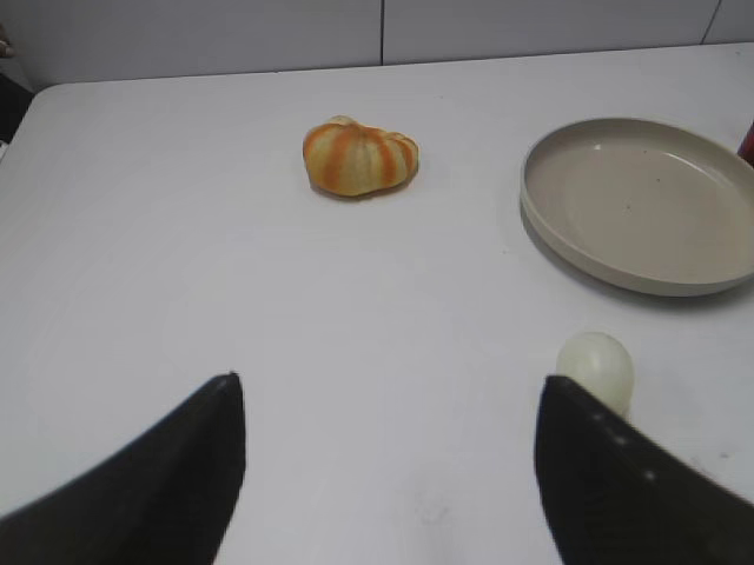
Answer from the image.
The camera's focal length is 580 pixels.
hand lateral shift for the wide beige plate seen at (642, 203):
Right by 21 centimetres
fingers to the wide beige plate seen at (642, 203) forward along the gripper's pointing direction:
37 centimetres
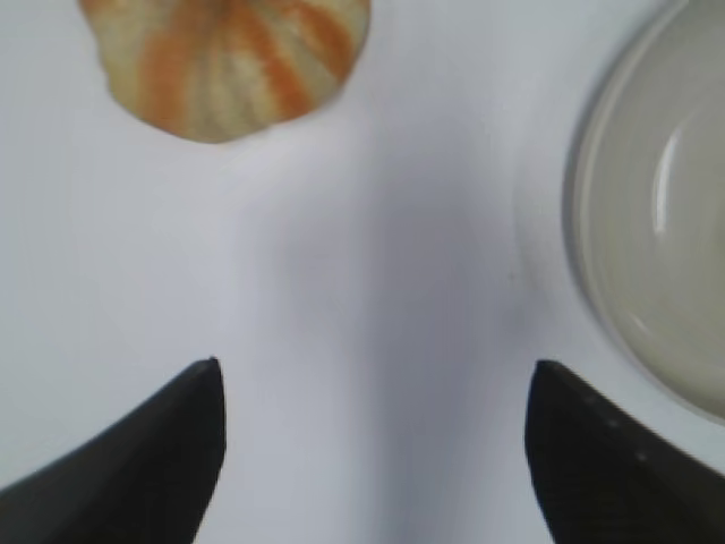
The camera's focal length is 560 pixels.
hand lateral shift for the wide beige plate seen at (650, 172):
Right by 12 centimetres
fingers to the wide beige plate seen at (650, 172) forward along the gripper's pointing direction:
14 centimetres
